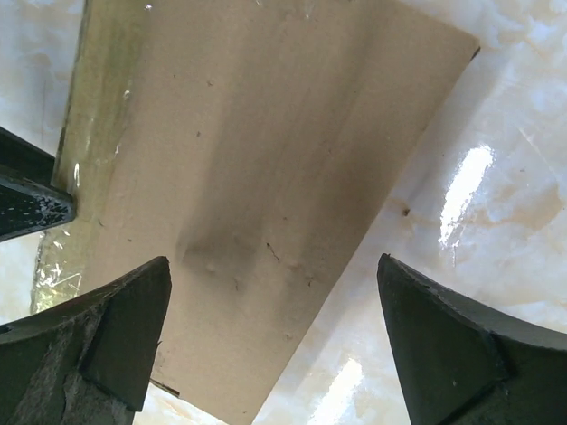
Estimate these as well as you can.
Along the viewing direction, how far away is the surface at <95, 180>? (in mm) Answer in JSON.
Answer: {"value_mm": 154}
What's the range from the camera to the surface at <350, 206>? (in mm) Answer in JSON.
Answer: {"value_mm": 132}
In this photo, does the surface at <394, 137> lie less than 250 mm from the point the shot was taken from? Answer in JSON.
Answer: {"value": true}
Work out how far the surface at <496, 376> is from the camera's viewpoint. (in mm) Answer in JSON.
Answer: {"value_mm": 67}
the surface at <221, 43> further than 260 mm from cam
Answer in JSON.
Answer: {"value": false}
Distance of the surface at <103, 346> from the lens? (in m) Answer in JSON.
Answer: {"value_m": 0.091}
